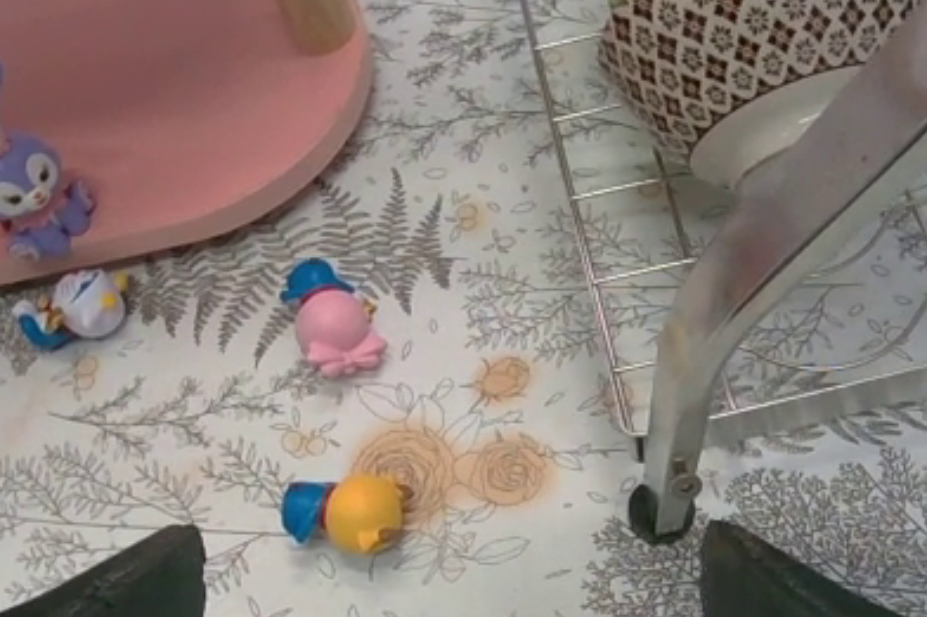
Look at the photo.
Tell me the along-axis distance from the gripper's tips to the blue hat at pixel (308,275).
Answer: About 20.6cm along the axis.
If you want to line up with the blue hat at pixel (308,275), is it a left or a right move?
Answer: Left for the blue hat at pixel (308,275).
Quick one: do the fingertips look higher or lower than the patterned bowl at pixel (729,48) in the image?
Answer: In the image, the fingertips appear lower than the patterned bowl at pixel (729,48).
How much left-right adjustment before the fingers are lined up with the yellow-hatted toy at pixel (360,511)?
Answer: Approximately 3.4cm left.
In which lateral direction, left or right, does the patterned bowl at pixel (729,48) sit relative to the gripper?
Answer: Should be right.
